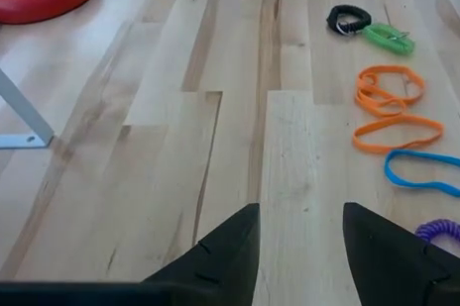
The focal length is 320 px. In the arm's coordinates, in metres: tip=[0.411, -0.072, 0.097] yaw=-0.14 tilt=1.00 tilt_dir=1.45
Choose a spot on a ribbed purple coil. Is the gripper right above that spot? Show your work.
Ribbed purple coil: at (440, 226)
Where the gripper would land: (297, 298)
Gap right in the image ~ 0.099 m
Gap up in the image ~ 0.043 m
Image right, in the arm's axes = (cos(yaw), sin(yaw)) = (cos(-0.14), sin(-0.14)) = (0.990, -0.140)
Image up, in the arm's axes = (-sin(yaw), cos(yaw)) = (0.140, 0.990)
Move = gap right * image right + gap up * image up = 0.099 * (0.990, -0.140) + 0.043 * (0.140, 0.990) = (0.104, 0.029) m
Goal = tip + move = (0.411, -0.072) + (0.104, 0.029) = (0.515, -0.043) m
Distance to move = sqrt(0.104**2 + 0.029**2) = 0.108 m
Lined up (within 0.02 m)? 0.108 >= 0.02, so no
